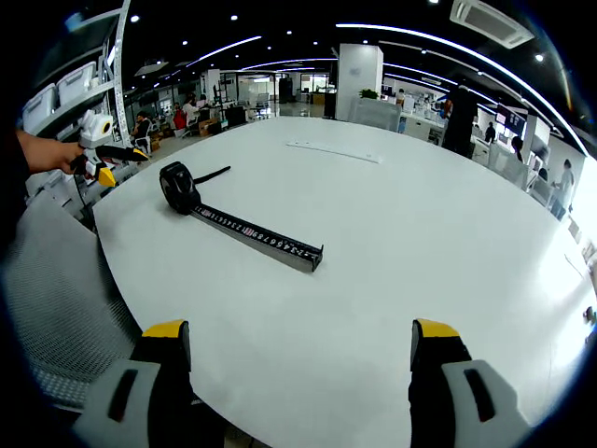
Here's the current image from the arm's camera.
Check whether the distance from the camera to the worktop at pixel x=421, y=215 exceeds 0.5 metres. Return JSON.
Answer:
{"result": false}
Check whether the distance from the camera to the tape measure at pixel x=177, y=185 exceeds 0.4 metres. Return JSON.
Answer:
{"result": false}
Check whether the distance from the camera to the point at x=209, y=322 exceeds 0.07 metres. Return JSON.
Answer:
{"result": true}
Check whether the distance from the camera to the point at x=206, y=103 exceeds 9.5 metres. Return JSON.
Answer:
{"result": false}
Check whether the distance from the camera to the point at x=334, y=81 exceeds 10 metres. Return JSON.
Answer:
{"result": false}
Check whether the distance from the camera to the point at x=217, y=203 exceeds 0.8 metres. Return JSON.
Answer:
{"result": false}
